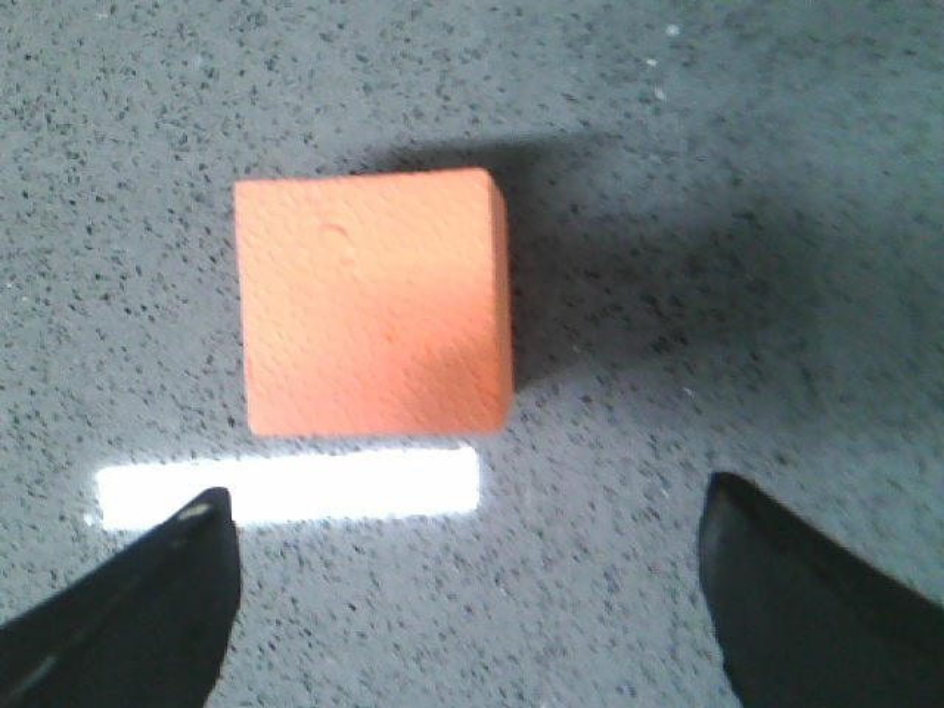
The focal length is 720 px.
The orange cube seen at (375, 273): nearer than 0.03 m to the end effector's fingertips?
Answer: No.
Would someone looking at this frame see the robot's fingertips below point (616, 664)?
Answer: No.
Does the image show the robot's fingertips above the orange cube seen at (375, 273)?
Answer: No.
